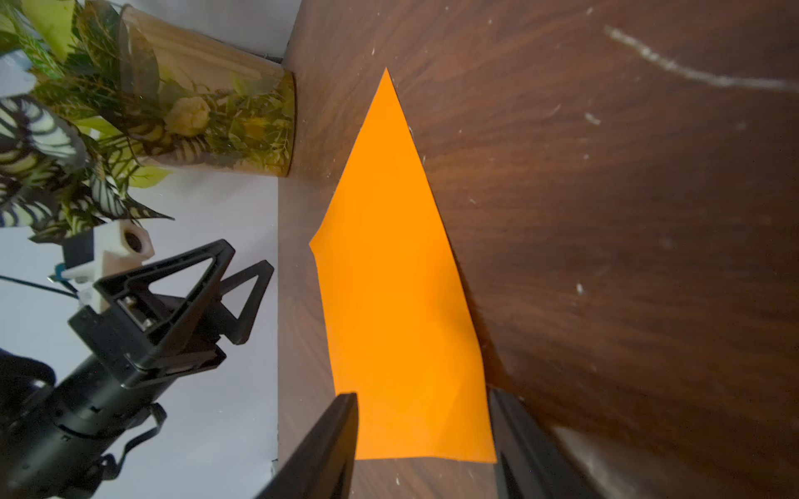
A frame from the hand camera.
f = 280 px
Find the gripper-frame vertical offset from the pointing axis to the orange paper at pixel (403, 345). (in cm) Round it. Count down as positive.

2

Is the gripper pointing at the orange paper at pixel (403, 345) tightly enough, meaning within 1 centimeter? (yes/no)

No.

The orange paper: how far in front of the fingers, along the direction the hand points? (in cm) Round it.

5

